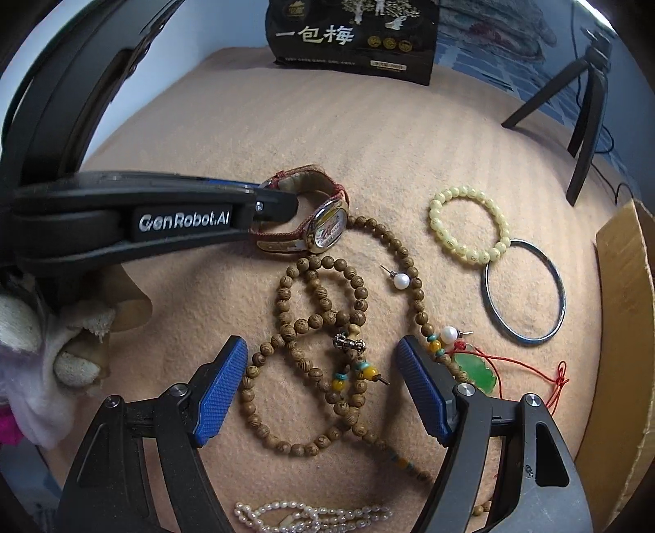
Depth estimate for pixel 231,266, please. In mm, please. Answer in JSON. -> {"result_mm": 141}
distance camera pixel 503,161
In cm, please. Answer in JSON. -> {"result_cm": 16.9}
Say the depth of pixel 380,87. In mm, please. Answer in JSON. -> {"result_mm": 235}
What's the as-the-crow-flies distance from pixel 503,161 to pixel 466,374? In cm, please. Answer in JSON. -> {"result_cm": 19.2}
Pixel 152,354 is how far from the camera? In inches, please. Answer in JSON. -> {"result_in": 4.8}
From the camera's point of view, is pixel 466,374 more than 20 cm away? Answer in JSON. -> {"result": false}
